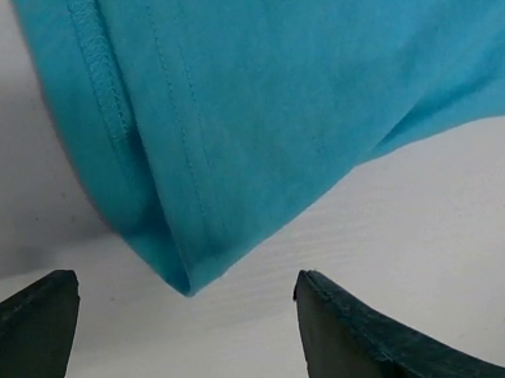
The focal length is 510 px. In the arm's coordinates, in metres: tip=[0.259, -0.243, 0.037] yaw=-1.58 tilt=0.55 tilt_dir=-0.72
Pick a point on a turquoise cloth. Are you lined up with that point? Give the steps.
Turquoise cloth: pixel (232, 54)
Spot straight below the gripper: (164, 247)
Error right in the picture: about 0.021 m
Error up in the picture: about 0.060 m
Picture right, in the arm's axes = (cos(yaw), sin(yaw)) = (cos(-1.58), sin(-1.58)) = (-0.009, -1.000)
Picture up, in the arm's axes = (-sin(yaw), cos(yaw)) = (1.000, -0.009)
Move = error right * picture right + error up * picture up = 0.021 * (-0.009, -1.000) + 0.060 * (1.000, -0.009) = (0.060, -0.022) m
Goal = tip + move = (0.259, -0.243) + (0.060, -0.022) = (0.319, -0.265) m
Length of the move = sqrt(0.060^2 + (-0.022)^2) = 0.064 m
Lined up (within 0.02 m)? 0.064 >= 0.02, so no
